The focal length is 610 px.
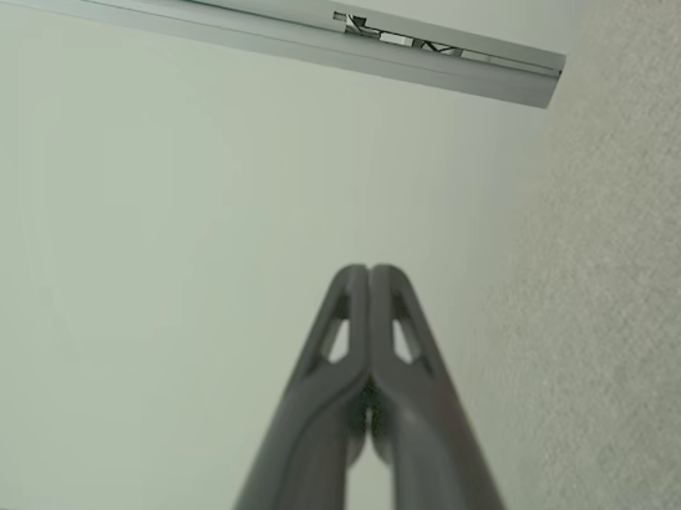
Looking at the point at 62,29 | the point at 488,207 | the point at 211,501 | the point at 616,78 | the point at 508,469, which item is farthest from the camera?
the point at 211,501

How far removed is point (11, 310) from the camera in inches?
34.09

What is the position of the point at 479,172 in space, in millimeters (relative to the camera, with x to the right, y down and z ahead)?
(168, -101, 724)

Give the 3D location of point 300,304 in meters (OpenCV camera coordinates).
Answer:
(-0.054, 0.067, 0.848)

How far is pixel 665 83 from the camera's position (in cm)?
24.1

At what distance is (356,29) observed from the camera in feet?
2.096

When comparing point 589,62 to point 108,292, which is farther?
point 108,292

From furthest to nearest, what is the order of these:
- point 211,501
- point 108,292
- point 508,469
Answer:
1. point 211,501
2. point 108,292
3. point 508,469

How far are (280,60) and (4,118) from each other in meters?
0.321

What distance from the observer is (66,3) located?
62.7cm

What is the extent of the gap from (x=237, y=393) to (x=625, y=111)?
31.35 inches

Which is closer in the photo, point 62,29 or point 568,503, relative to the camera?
point 568,503

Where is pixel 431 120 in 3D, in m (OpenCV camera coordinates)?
(0.104, -0.155, 0.688)

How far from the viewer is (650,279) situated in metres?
0.227

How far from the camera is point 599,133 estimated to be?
0.294 m

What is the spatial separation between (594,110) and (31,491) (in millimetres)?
1163

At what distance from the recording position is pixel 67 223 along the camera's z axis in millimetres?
781

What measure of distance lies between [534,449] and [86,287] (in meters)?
0.696

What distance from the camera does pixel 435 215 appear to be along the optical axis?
0.763 meters

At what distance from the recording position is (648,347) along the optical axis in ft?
0.730

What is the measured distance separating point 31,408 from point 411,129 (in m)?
0.739

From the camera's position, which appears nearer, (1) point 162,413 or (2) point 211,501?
(1) point 162,413

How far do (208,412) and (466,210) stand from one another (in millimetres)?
526
